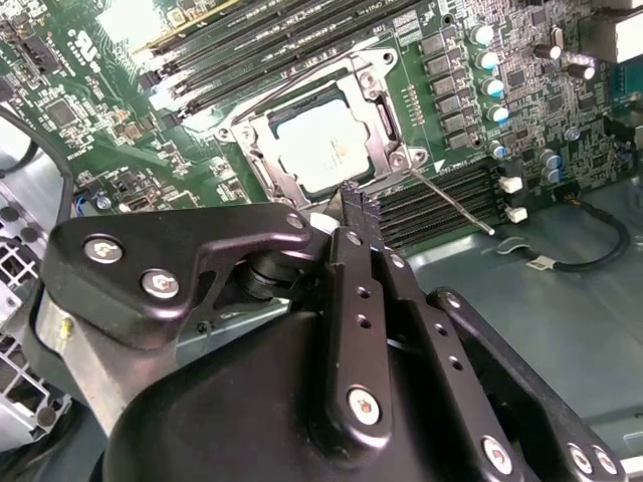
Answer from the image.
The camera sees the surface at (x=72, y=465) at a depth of 23.7 cm.
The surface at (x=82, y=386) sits 6.9 cm from the camera.
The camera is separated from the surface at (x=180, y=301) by 7.0 cm.
